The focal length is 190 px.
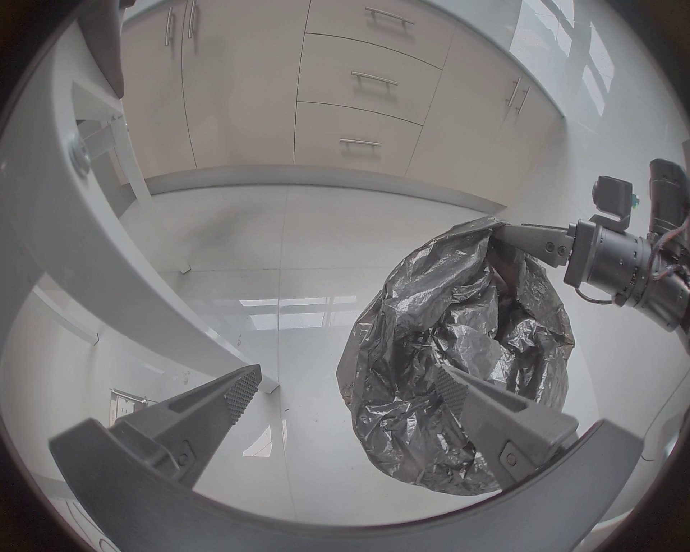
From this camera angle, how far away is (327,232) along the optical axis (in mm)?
578

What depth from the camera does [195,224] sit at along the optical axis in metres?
0.507

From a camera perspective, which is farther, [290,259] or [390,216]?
[390,216]

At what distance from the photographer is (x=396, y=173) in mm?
704

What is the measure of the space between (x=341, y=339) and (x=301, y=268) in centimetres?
20.7

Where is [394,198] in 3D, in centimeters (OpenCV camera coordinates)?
(23.5, -36.9, 81.7)

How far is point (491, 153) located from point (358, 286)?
89.8cm

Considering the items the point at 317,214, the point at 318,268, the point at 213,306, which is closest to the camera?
the point at 213,306

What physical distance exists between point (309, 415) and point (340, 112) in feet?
2.671

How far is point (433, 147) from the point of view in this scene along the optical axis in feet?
2.014

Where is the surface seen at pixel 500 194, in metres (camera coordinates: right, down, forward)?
(0.898, -0.475, 0.821)

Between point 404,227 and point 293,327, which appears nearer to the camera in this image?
point 293,327

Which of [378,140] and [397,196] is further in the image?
[397,196]

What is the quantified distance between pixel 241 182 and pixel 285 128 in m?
0.314

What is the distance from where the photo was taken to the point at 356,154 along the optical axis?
61.8 cm

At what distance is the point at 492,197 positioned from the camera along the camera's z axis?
2.743 ft

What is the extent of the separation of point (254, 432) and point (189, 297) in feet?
1.084

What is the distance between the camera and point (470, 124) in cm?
52.3

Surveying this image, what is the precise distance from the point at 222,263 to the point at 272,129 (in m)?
0.468

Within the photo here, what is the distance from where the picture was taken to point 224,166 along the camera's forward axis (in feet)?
1.930

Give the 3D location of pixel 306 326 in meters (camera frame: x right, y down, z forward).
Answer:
(-0.081, 0.104, 0.382)

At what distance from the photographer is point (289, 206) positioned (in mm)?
634

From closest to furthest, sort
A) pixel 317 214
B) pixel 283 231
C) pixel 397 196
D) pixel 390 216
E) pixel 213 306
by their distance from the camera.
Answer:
pixel 213 306
pixel 283 231
pixel 317 214
pixel 390 216
pixel 397 196
